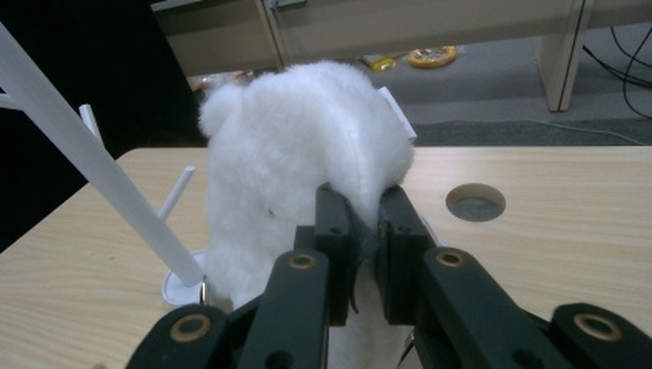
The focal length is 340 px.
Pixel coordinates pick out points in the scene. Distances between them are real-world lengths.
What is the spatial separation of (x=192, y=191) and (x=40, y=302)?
18.6cm

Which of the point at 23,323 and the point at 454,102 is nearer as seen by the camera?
the point at 23,323

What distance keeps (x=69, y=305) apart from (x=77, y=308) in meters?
0.014

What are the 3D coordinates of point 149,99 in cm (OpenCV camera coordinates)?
(-64.0, -31.1, 121.3)

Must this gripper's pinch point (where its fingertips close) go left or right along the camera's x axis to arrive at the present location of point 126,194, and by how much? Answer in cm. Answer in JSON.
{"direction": "left", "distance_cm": 14.8}

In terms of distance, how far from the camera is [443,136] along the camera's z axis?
1.467 m

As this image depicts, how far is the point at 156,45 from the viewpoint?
1229 mm

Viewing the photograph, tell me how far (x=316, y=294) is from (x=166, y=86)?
4.653ft

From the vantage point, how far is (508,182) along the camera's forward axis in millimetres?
307

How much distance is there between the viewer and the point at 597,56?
60.81 inches

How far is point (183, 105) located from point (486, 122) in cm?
129.2

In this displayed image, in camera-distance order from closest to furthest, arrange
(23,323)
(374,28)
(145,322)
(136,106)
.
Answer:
(145,322), (23,323), (136,106), (374,28)

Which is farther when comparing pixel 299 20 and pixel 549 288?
pixel 299 20

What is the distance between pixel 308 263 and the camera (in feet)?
0.234

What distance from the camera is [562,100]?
1.368 m

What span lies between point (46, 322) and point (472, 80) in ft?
6.240

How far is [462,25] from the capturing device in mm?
1286

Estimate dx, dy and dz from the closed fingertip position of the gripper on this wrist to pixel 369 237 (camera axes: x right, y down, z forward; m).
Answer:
(0.003, 0.008, -0.021)

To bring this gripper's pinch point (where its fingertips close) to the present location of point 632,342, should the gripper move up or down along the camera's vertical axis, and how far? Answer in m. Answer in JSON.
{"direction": "down", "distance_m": 0.017}

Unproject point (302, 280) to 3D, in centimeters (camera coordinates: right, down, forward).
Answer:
(-0.4, 1.9, 6.4)

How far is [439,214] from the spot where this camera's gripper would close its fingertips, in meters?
0.209

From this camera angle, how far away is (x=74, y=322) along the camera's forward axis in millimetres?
308

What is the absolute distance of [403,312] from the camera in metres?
0.081

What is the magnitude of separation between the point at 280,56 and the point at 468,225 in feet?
4.951

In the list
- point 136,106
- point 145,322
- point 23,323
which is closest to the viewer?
point 145,322

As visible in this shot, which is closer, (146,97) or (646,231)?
(646,231)

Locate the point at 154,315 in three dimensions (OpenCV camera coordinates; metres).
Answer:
(-0.149, 0.115, 0.289)
